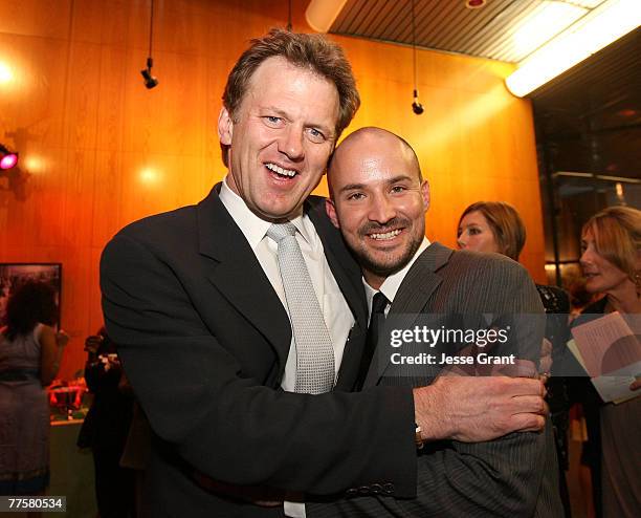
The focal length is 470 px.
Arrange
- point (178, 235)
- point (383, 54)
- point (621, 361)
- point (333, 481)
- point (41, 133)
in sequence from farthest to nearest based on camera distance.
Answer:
point (383, 54) → point (41, 133) → point (621, 361) → point (178, 235) → point (333, 481)

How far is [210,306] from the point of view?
1.06 m

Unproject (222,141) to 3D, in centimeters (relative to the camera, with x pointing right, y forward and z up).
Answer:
(-31, 149, 37)

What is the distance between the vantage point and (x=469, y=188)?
22.0 feet

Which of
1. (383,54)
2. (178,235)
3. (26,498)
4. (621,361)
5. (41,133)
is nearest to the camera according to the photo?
(178,235)

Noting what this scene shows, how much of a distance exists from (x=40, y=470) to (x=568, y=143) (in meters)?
7.28

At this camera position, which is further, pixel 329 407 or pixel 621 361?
pixel 621 361

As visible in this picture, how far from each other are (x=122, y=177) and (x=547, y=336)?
4.76 m

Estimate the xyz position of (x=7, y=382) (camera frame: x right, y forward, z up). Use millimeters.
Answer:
(-2205, 3312, -868)

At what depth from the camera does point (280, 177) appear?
4.32 ft

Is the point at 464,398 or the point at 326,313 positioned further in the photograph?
the point at 326,313

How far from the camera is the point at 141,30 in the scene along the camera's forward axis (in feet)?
17.7

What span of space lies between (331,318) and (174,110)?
4.91m

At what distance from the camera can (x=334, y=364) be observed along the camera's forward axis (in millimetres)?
1208

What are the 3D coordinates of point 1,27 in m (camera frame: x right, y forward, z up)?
(-3.42, 5.04, 2.48)

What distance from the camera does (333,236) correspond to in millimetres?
1546

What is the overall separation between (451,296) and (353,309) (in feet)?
1.01

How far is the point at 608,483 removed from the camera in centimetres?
221

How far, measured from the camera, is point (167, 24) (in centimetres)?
555

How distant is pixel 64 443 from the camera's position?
3.66 meters

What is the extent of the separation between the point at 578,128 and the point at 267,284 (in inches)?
273

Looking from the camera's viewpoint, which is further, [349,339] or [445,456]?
[349,339]

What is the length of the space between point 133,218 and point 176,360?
15.4 feet
